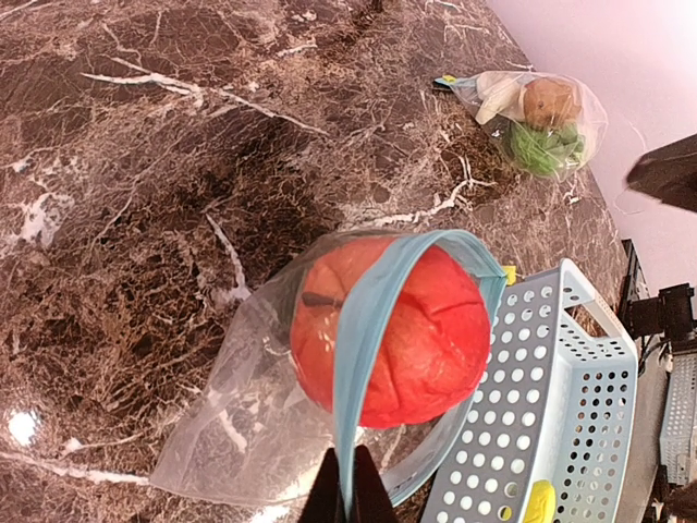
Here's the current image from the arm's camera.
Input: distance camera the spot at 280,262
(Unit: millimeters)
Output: 213 mm
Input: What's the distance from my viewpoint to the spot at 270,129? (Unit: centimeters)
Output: 22.9 cm
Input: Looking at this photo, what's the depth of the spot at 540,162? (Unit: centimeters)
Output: 31.1 cm
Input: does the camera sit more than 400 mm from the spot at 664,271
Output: yes
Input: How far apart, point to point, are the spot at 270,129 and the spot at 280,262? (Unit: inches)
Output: 3.5 in
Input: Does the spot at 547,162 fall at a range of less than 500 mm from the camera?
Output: yes
